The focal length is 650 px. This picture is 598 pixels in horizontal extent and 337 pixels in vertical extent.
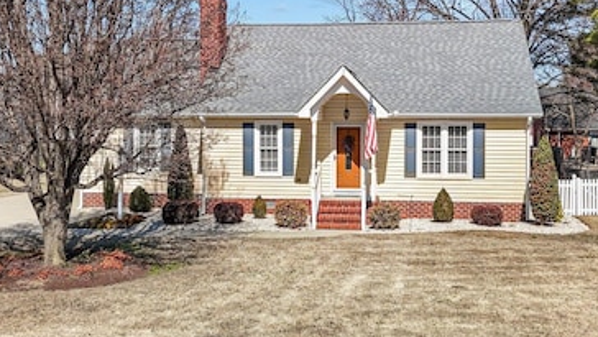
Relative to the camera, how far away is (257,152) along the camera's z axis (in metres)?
20.3

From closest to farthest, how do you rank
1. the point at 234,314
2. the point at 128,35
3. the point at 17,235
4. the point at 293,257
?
the point at 234,314 < the point at 128,35 < the point at 293,257 < the point at 17,235

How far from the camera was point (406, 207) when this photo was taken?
64.6 feet

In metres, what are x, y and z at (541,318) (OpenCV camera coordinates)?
(3.54, 2.18, 9.39)

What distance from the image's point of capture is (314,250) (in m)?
15.0

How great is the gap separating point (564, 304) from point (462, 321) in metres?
2.00

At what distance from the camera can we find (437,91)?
20139mm

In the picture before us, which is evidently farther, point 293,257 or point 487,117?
point 487,117

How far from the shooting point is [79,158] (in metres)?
12.1

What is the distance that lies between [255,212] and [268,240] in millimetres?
3636

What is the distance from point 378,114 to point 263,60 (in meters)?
5.87

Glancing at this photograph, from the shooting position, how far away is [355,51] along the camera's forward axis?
22818 millimetres

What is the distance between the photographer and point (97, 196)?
883 inches

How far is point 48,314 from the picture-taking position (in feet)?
32.1

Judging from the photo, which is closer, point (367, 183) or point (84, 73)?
point (84, 73)

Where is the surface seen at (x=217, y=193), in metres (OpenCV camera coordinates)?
(-2.56, 0.77, 20.74)

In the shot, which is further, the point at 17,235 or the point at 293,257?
the point at 17,235

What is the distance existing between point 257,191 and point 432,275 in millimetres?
9050

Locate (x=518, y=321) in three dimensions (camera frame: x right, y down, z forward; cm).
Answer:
(315, 219, 924)

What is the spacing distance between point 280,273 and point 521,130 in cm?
993

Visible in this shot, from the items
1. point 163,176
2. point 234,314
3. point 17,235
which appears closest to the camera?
point 234,314

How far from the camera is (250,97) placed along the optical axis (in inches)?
812

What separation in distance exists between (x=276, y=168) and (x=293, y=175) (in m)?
0.57
